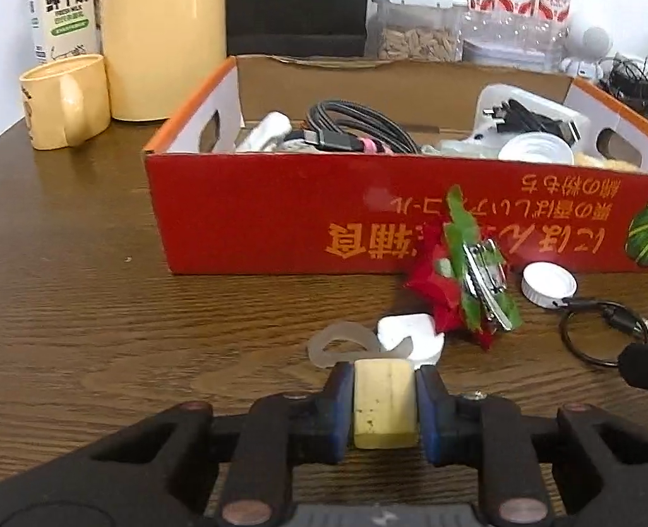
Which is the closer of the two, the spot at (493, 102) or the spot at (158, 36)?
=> The spot at (493, 102), I think.
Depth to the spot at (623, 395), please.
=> Roughly 17.5 cm from the viewpoint.
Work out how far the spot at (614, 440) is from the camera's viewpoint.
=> It's about 7.5 cm away.
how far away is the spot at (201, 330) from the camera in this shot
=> 21.5 cm from the camera.
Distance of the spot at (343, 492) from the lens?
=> It's roughly 15.0 cm from the lens.
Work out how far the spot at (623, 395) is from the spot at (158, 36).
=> Somewhere around 47.1 cm.
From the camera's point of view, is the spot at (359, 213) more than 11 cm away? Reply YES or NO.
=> YES
